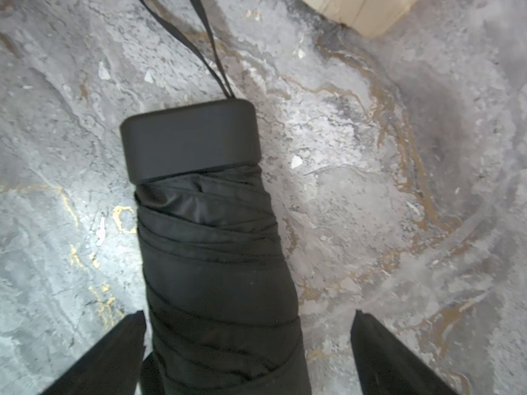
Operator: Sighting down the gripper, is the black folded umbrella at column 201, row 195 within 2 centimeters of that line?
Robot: No
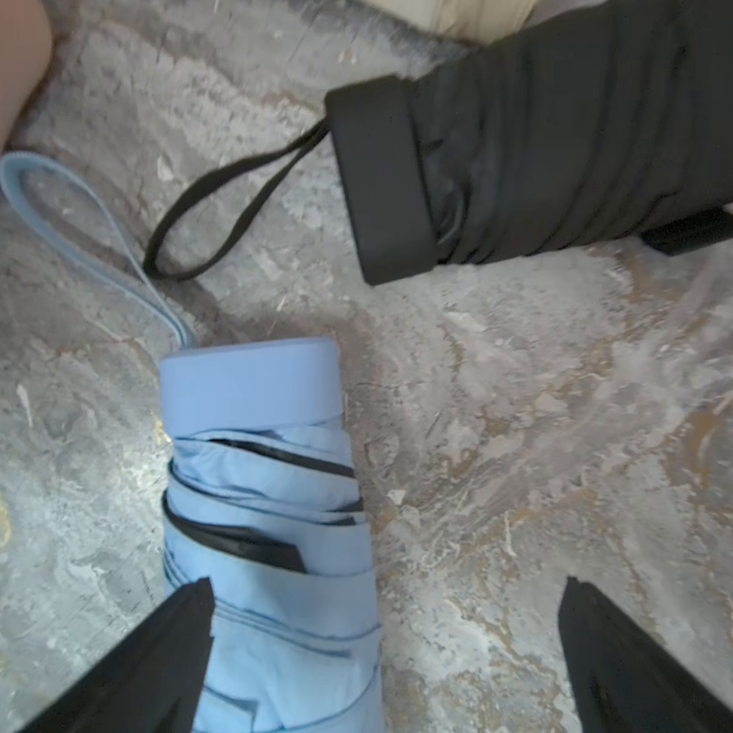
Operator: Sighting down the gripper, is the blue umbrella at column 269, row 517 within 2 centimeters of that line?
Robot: No
